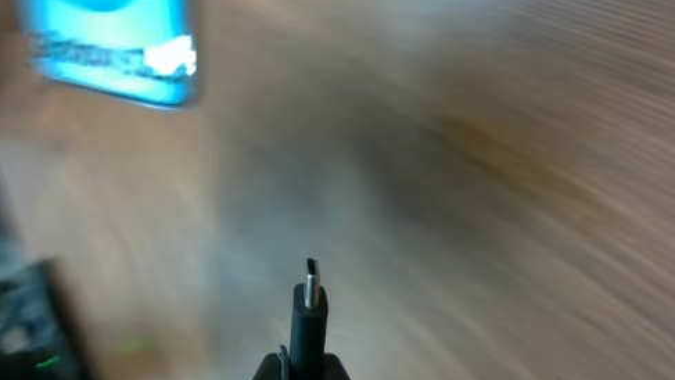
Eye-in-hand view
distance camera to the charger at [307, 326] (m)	0.086
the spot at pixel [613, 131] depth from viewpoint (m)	0.179
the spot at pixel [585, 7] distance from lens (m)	0.191
